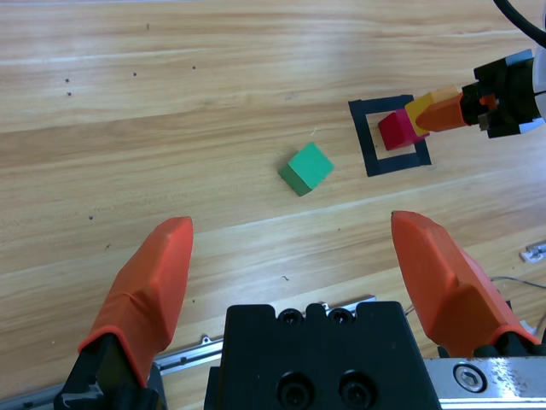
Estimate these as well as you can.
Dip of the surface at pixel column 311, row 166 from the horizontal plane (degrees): 1°
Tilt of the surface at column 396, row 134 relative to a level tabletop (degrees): 89°
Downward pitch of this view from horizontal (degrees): 73°
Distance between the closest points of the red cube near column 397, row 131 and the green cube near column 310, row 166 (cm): 10 centimeters
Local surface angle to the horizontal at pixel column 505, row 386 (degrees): 51°
